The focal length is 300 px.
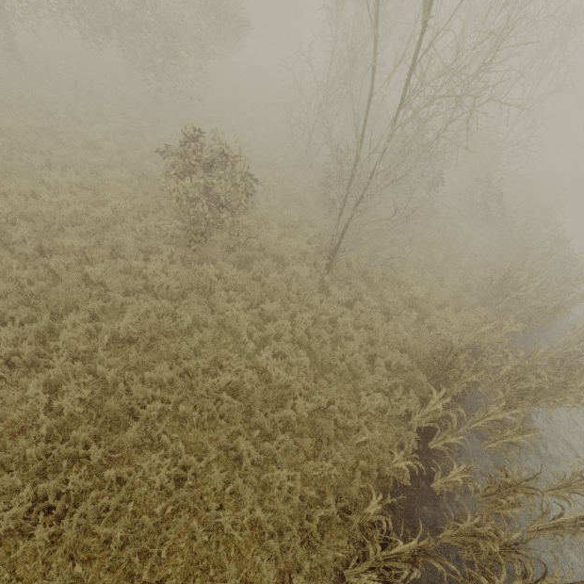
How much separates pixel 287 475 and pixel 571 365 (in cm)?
1001

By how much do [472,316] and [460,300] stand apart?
4.36 feet

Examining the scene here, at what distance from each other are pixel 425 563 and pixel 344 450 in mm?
2240

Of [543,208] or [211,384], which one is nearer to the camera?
[211,384]

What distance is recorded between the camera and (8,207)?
7576 millimetres

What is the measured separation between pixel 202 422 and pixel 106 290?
161 inches

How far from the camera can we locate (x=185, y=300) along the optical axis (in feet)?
24.5

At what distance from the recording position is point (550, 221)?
717 inches

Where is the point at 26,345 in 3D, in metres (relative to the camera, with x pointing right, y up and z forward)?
(-4.93, -0.99, 5.61)

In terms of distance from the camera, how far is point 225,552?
15.4ft

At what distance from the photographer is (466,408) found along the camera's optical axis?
8197mm

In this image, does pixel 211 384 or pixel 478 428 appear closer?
pixel 211 384

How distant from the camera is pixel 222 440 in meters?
5.54

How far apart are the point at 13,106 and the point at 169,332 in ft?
38.6

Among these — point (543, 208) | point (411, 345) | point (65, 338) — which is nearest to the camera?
point (65, 338)

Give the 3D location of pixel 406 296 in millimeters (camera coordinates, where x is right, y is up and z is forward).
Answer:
(3949, -145, 10399)

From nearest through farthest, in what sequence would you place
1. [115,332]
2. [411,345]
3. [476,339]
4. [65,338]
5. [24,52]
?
1. [65,338]
2. [115,332]
3. [411,345]
4. [476,339]
5. [24,52]

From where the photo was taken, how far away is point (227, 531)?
4.82 meters

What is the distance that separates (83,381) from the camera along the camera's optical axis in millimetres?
5423

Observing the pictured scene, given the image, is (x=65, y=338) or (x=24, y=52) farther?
(x=24, y=52)

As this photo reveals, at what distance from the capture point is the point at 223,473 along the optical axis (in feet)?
16.9

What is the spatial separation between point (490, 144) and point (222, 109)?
61.9ft
